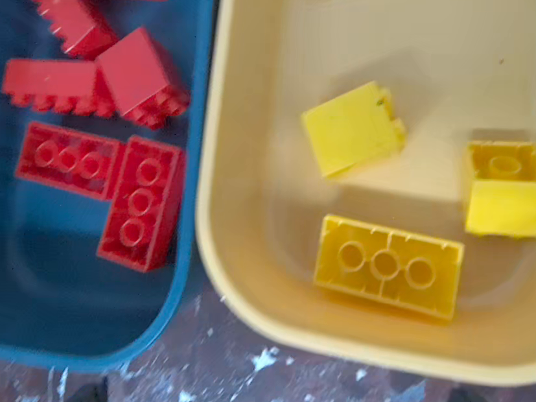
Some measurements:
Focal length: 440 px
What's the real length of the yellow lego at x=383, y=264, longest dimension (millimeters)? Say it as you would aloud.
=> sixty-five millimetres
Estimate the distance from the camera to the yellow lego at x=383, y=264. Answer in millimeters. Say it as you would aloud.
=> two hundred eleven millimetres
